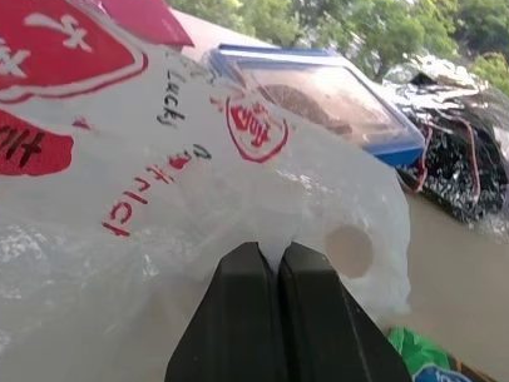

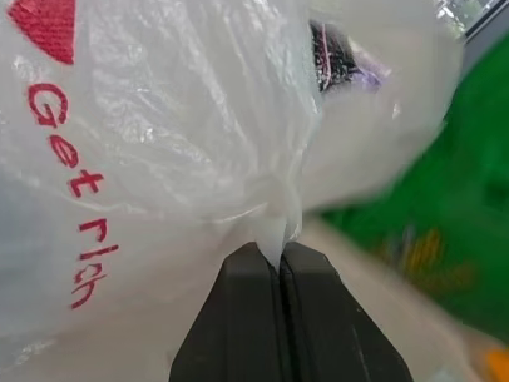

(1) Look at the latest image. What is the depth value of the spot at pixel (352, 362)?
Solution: Around 64 millimetres.
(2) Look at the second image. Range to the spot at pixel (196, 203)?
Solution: The spot at pixel (196, 203) sits about 100 millimetres away.
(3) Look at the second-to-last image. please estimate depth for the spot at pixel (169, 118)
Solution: Roughly 138 millimetres.
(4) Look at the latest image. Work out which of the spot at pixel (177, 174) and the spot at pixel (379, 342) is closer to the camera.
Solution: The spot at pixel (379, 342) sits closer.
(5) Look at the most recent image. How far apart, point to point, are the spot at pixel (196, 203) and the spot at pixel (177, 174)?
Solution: 8 millimetres
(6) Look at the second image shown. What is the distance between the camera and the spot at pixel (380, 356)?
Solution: It's 66 millimetres away.
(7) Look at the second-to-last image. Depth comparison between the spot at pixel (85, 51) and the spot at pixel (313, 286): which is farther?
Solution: That's the spot at pixel (85, 51).
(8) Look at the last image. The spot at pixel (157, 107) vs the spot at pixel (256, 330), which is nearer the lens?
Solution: The spot at pixel (256, 330) is nearer.
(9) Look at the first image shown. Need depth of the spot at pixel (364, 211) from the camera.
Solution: That's 144 millimetres.
